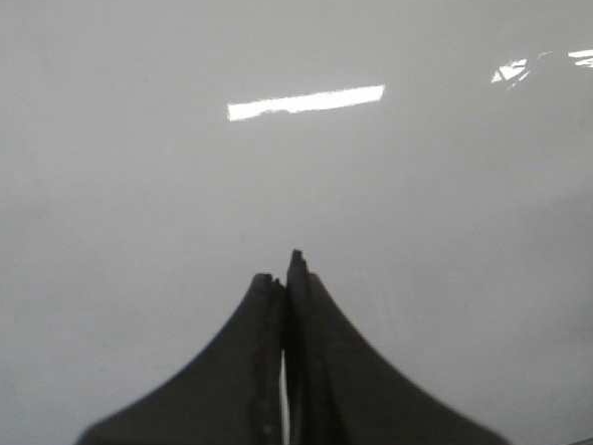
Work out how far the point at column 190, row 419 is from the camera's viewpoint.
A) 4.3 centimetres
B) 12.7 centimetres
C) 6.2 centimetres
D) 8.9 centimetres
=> C)
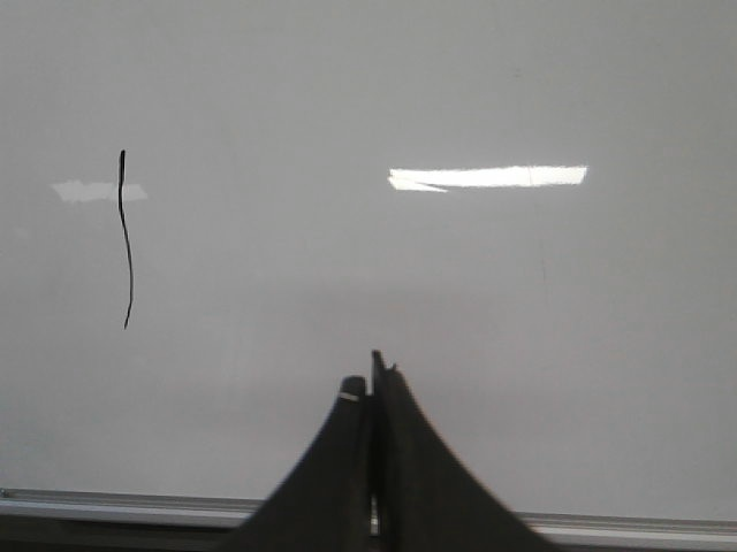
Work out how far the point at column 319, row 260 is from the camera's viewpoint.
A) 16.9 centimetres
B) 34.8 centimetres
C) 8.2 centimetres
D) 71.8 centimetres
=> B)
